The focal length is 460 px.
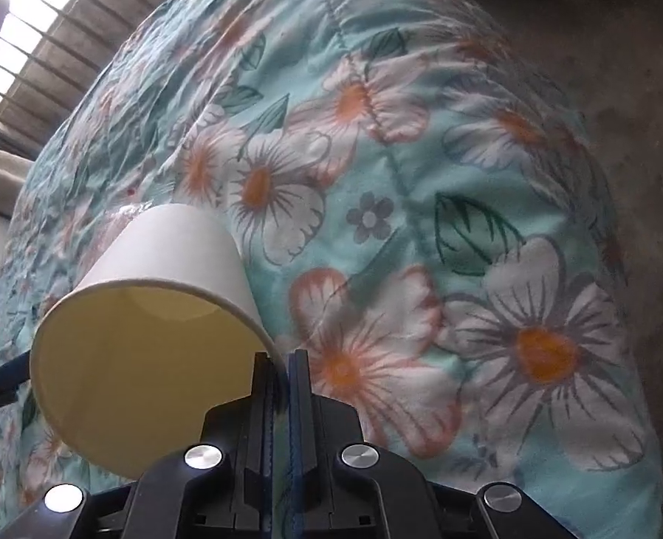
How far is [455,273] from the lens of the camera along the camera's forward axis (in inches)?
5.08

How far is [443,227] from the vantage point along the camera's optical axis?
5.32 inches

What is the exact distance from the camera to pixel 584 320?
11.0 cm

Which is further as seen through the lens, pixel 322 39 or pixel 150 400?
pixel 322 39

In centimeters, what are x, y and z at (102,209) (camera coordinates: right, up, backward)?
(-17.6, 4.6, -31.7)

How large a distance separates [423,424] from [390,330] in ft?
0.098

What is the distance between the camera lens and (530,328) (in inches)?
4.49

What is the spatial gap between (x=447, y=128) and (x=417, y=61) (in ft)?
0.134

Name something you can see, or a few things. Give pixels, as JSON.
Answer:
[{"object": "white paper cup", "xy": [149, 333]}]

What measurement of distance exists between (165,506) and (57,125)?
2.717 metres

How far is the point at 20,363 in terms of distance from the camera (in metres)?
0.263

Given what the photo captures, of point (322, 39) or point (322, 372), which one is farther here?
point (322, 39)

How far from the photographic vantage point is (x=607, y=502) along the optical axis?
0.089m

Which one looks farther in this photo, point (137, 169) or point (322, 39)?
point (137, 169)

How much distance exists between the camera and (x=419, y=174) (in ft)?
0.474

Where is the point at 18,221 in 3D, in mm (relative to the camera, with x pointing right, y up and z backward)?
(-428, 64, -515)

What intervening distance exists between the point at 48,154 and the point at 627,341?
2.138ft

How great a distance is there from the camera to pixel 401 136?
0.153 m
